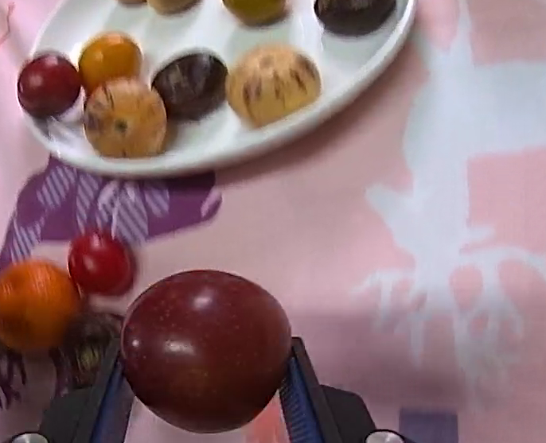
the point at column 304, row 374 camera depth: 10 centimeters
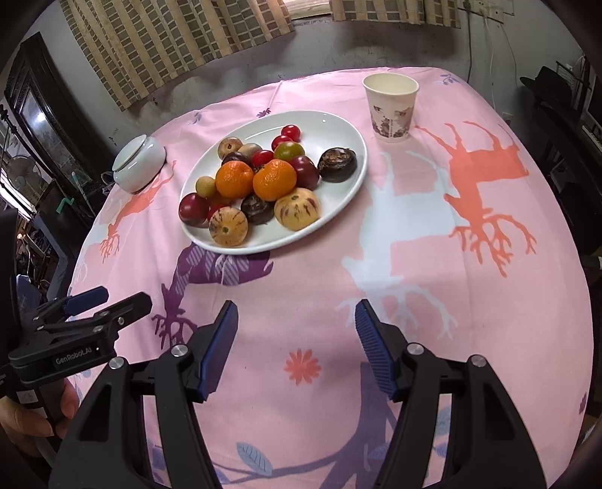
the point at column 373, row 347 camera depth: 9 centimeters
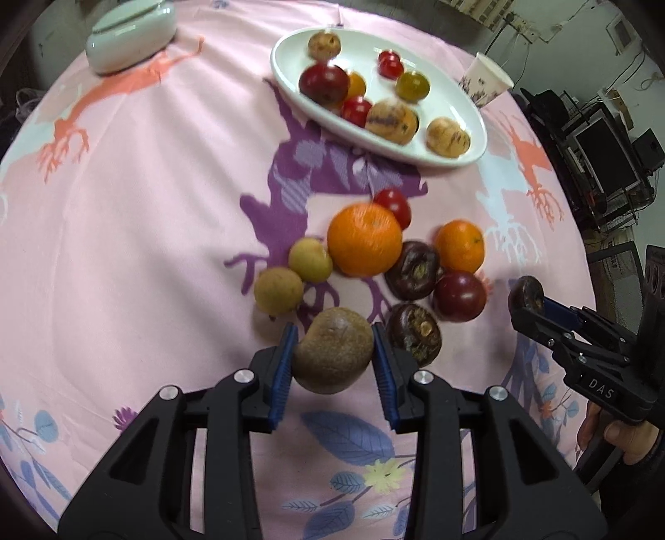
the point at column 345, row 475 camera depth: 13 centimeters
